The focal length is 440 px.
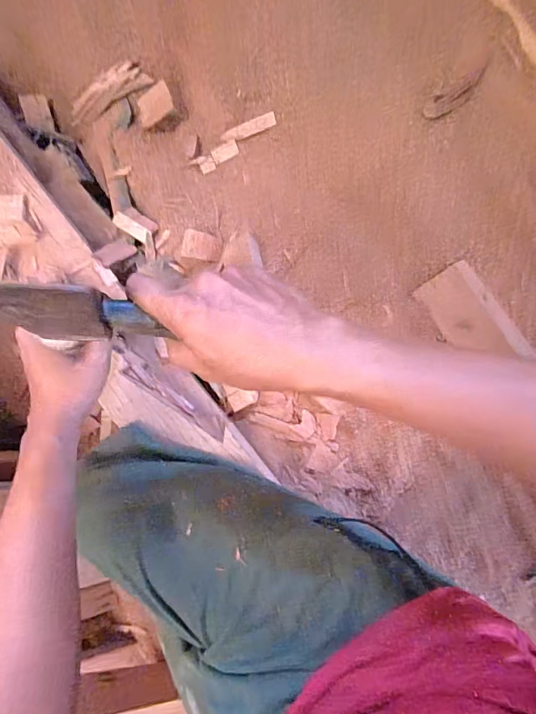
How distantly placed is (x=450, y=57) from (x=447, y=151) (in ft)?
0.60

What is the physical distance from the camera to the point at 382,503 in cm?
59.2

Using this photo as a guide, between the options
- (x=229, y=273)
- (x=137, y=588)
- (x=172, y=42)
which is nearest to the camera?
(x=229, y=273)

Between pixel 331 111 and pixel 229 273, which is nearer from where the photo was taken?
pixel 229 273

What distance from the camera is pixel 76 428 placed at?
37.1 cm

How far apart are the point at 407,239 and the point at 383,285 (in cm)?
6.9

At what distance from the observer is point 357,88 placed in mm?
631

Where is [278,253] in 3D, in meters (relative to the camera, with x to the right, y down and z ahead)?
(0.016, -0.151, 0.640)

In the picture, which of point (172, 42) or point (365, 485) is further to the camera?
point (172, 42)

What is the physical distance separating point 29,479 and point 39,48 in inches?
36.22

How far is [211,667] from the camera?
16.70 inches

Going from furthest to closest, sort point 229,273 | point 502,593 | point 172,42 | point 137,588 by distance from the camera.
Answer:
point 172,42 > point 502,593 > point 137,588 > point 229,273

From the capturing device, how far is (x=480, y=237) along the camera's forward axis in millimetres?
574

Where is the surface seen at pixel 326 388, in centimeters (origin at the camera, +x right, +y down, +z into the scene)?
(3.5, 1.9, 26.3)

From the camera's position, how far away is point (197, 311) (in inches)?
10.65

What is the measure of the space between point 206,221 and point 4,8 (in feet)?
2.22

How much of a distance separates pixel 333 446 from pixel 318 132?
0.46 metres

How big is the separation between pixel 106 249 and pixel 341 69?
1.431 ft

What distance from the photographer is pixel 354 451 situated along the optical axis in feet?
1.93

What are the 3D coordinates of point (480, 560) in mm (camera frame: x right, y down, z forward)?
(283, 271, 582)

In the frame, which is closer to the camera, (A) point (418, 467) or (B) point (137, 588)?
(B) point (137, 588)

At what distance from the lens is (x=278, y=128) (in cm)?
68.0

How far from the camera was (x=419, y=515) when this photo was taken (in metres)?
0.59
